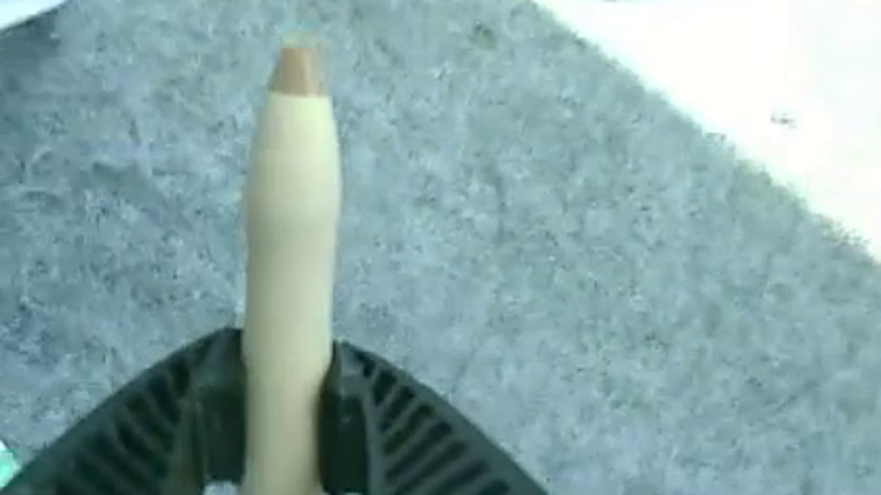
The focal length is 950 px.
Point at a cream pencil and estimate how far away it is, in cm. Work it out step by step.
Location: (289, 186)
Edge pixels: (246, 363), (328, 366)
Apparent span = √((328 - 246)² + (366 - 363)²) = 82 px
Real span ≈ 1.0 cm
Depth = focal length · real span / apparent span = 950 · 1.0 / 82 = 11.6 cm
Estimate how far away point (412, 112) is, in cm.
25.3
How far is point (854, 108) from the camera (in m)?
0.275
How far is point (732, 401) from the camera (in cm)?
25.8
